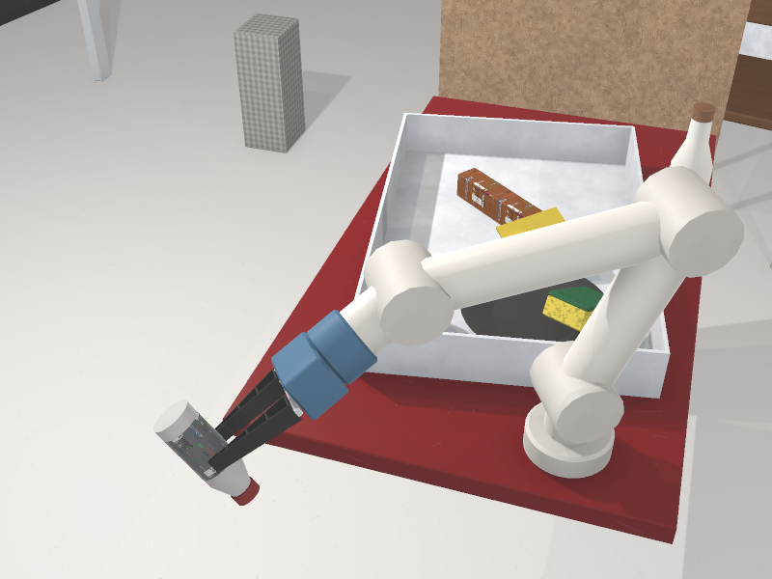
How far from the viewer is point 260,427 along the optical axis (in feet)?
3.139

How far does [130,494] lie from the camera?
2100 mm

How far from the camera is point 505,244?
967 mm

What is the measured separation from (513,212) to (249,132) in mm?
2046

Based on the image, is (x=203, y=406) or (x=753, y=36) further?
(x=753, y=36)

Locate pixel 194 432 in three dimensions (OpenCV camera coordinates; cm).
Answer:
(-19.8, 14.8, 96.5)

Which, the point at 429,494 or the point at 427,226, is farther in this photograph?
the point at 429,494

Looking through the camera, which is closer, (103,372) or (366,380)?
(366,380)

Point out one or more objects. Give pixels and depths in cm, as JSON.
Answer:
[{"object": "bottle", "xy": [202, 449], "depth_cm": 97.0}, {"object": "sponge", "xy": [572, 305], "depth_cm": 120.6}]

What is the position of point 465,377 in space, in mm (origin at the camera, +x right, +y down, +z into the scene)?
(103, 114, 1211)

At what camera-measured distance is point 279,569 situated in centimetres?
193.9

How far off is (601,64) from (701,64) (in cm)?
18.4

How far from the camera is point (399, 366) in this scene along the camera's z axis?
3.985 feet

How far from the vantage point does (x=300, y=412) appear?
0.949m

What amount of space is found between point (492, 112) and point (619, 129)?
0.292 meters

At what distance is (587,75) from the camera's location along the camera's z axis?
1.843m

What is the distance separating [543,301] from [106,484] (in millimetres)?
1240

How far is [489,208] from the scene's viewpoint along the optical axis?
1508 mm
